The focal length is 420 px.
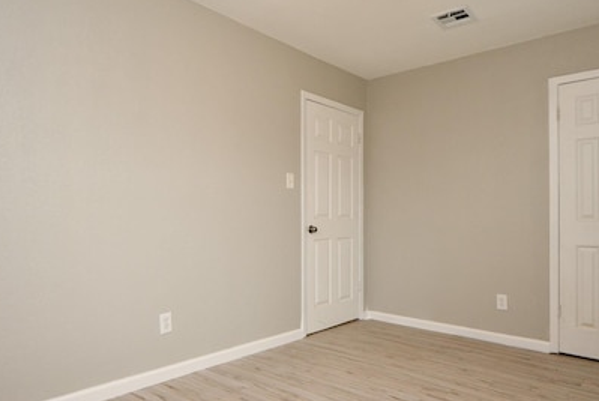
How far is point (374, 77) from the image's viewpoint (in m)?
4.49

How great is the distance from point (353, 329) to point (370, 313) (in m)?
0.47

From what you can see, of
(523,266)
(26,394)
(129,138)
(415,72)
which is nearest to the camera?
(26,394)

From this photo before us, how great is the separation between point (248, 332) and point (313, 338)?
2.30 feet

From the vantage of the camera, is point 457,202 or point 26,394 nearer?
point 26,394

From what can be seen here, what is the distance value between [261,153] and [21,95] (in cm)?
170

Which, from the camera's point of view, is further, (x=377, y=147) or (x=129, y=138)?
(x=377, y=147)

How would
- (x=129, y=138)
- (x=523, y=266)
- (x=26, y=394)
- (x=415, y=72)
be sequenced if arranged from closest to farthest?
(x=26, y=394), (x=129, y=138), (x=523, y=266), (x=415, y=72)

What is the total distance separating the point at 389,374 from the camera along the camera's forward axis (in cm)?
285

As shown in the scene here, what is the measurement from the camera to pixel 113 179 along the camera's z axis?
8.17 ft

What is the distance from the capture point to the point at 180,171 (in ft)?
9.36

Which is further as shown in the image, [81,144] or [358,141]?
[358,141]

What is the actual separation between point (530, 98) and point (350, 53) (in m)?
1.55

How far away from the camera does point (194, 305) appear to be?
2.89 m

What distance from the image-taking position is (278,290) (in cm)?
353

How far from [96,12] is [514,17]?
283 cm

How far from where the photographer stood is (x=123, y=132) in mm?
2550

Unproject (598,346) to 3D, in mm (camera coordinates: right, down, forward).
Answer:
(2238, 1097, 3185)

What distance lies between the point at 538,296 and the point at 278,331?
214 centimetres

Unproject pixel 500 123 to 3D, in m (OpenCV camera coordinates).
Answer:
(1.73, -0.65, 3.71)

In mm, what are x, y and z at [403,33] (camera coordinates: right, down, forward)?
(821, -1322, 3446)

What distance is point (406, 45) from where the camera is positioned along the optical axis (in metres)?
3.68

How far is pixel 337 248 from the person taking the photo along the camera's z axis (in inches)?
163
